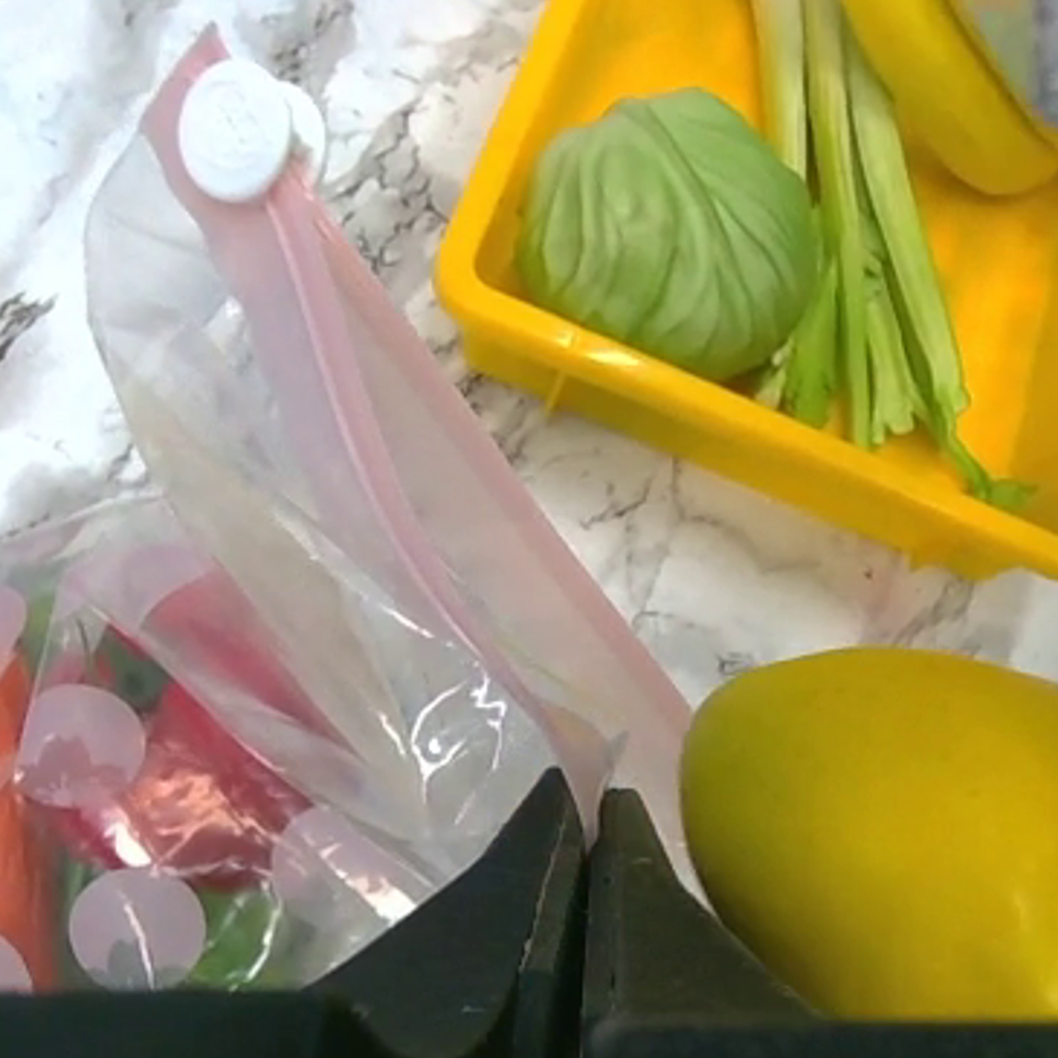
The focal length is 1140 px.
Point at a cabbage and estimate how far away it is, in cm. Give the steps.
Pixel: (668, 239)
Edge pixels: (539, 164), (816, 283)
Apparent span = sqrt((816 - 539)^2 + (283 - 164)^2) = 301 px
Real span: about 9.8 cm
Distance from the camera = focal length * real span / apparent span = 1140 * 9.8 / 301 = 37.1 cm
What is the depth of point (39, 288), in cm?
37.4
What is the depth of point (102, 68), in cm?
39.7
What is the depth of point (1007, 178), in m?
0.46
